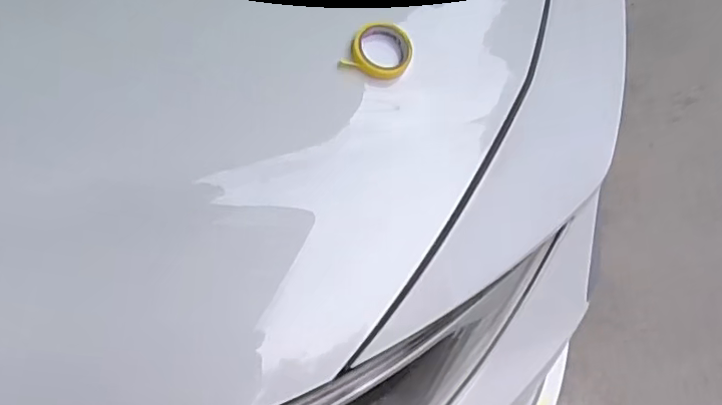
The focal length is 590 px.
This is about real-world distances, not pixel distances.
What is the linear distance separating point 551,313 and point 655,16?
4.789ft

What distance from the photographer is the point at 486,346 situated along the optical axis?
0.55 meters

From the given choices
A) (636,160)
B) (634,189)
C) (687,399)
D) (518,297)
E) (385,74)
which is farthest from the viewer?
(636,160)

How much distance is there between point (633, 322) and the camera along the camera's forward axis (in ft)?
3.79

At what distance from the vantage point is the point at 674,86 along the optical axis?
1552mm

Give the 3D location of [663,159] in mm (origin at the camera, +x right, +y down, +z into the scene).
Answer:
(802, -113, 1554)

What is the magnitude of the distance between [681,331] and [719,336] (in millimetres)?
66

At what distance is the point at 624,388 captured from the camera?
3.576 feet

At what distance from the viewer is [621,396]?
1.08 m

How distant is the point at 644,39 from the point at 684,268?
2.568 feet

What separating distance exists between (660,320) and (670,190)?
0.38 metres

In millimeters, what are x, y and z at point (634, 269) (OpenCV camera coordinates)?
(557, 136, 1193)

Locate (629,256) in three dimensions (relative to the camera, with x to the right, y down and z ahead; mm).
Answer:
(557, 111, 1217)

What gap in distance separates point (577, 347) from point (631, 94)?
83.4 cm

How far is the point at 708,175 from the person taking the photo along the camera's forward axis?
55.36 inches

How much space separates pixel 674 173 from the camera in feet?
4.83

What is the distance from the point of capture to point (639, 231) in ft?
4.23

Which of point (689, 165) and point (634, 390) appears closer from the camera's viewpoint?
point (634, 390)

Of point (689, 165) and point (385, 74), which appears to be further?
point (689, 165)

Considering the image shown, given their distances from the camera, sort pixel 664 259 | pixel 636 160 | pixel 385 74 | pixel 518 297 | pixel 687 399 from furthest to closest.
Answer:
1. pixel 636 160
2. pixel 664 259
3. pixel 687 399
4. pixel 518 297
5. pixel 385 74

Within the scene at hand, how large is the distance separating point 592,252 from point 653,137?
115.6 centimetres

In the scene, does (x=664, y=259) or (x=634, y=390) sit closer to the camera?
(x=634, y=390)

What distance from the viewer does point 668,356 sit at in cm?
111.9
